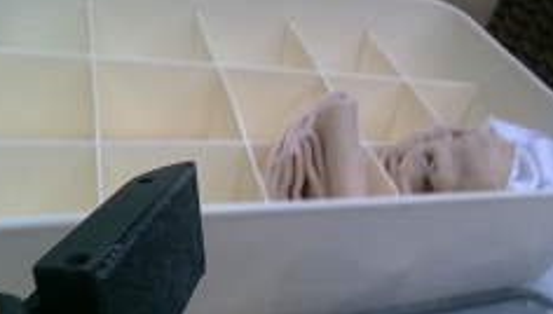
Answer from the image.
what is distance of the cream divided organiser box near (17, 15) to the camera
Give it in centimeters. 27.7
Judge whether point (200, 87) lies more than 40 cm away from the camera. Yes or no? no
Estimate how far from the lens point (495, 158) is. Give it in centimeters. 21.2
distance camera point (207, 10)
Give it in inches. 12.2
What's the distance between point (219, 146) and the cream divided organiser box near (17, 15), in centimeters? 13.9
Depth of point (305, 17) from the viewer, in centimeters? 33.1
